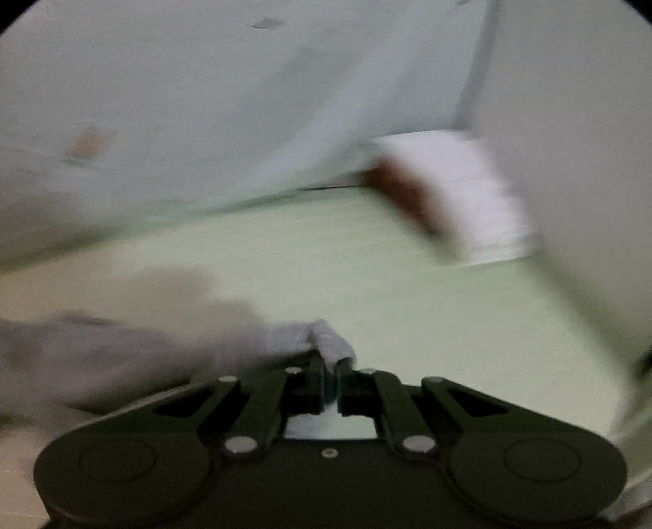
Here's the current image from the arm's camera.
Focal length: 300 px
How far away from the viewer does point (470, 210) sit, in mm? 450
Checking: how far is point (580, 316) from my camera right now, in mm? 420
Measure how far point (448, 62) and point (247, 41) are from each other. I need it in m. 0.437
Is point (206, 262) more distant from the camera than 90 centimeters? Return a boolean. false
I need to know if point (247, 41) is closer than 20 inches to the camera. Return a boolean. true
